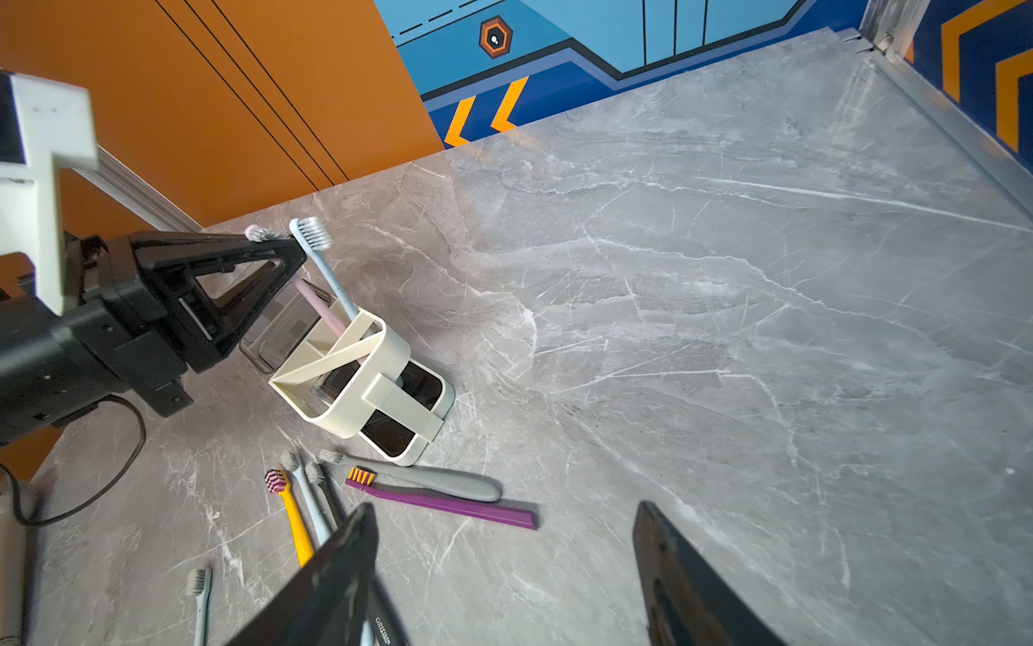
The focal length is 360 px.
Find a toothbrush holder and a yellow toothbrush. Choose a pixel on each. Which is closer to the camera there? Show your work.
Toothbrush holder: pixel (371, 393), depth ≈ 25.6 cm
Yellow toothbrush: pixel (277, 485), depth ≈ 34.2 cm
Compare the depths: 25.6 < 34.2
Closer to the camera: toothbrush holder
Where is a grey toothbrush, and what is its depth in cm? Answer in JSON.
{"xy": [460, 485], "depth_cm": 29.6}
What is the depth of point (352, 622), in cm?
8.1
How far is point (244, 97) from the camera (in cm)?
56.4
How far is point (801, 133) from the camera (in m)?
0.372
